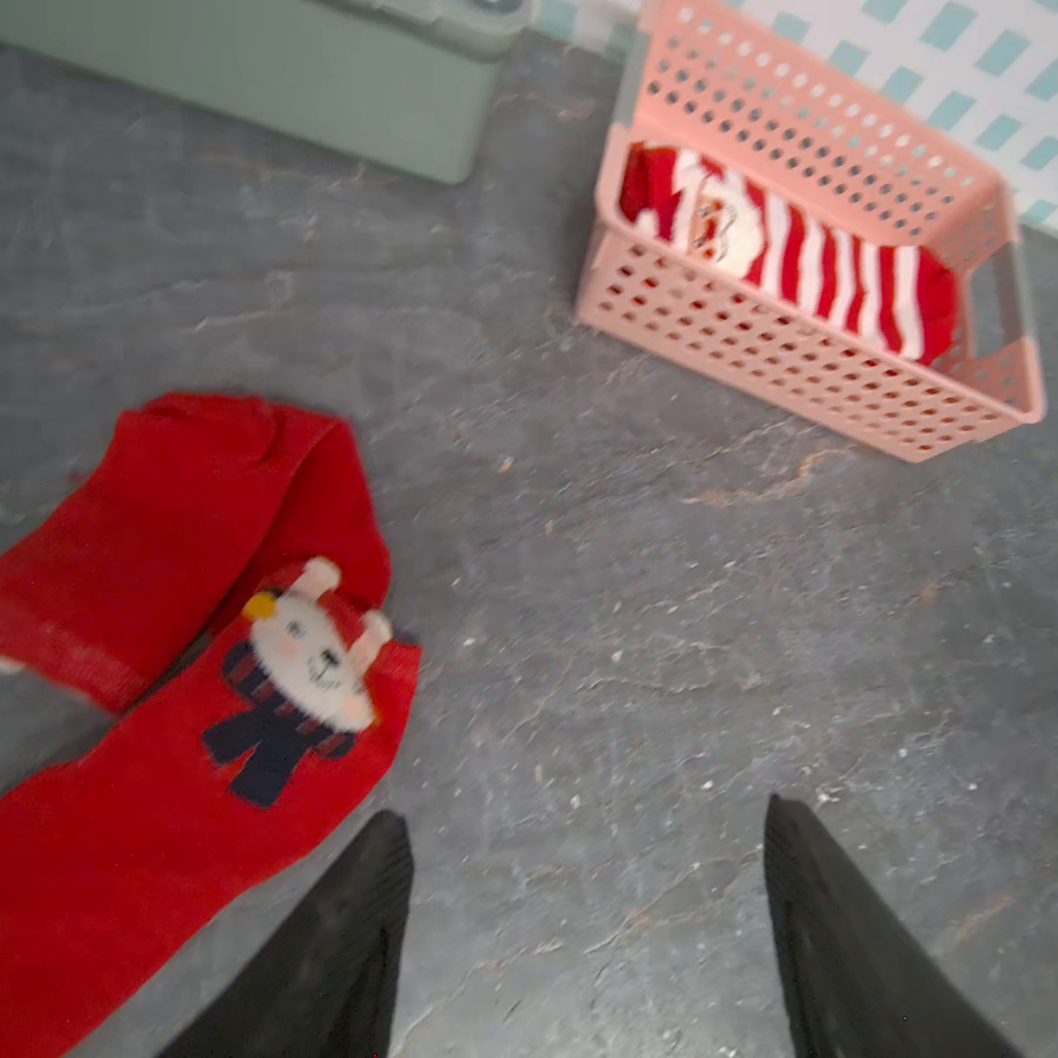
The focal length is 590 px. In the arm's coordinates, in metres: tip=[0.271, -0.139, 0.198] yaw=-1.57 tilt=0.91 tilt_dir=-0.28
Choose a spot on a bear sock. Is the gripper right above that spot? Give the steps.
Bear sock: pixel (141, 805)
Spot straight below the gripper: (440, 800)
Gap right in the image ≈ -0.109 m
Gap up in the image ≈ 0.001 m
Image right, in the arm's axes = (cos(yaw), sin(yaw)) = (cos(-1.57), sin(-1.57)) = (0.001, -1.000)
Image up, in the arm's axes = (-sin(yaw), cos(yaw)) = (1.000, 0.001)
Move = gap right × image right + gap up × image up = -0.109 × (0.001, -1.000) + 0.001 × (1.000, 0.001) = (0.001, 0.109) m
Target = tip + move = (0.271, -0.139) + (0.001, 0.109) = (0.272, -0.030) m
Length of the move = √(0.001² + 0.109²) = 0.109 m
Lined up (within 0.02 m)? 0.109 ≥ 0.02, so no
